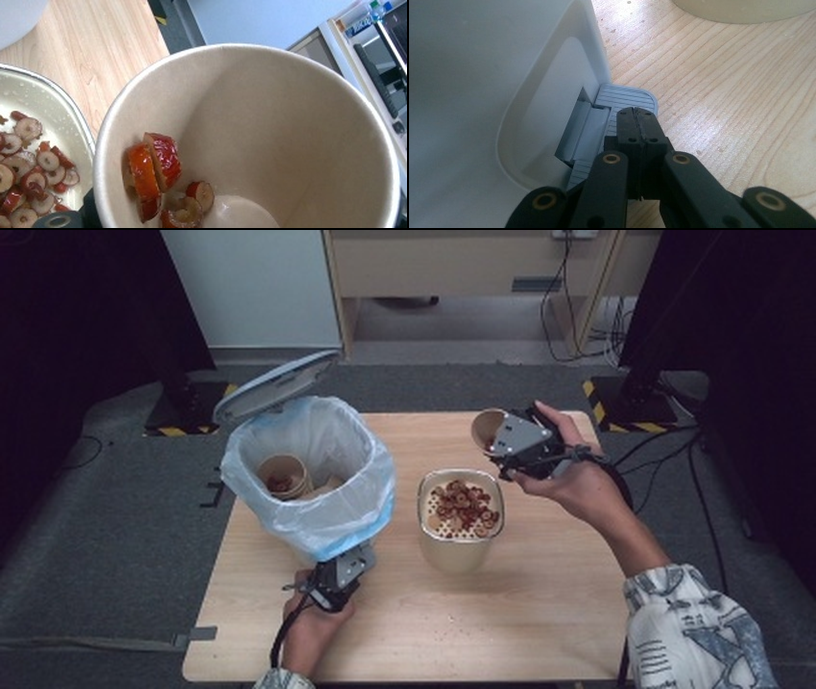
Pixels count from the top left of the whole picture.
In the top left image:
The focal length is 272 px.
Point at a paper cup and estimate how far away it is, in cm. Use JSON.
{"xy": [249, 169], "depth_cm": 14.9}
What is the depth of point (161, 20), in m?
1.592
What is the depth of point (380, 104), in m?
1.311
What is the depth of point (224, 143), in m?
0.140
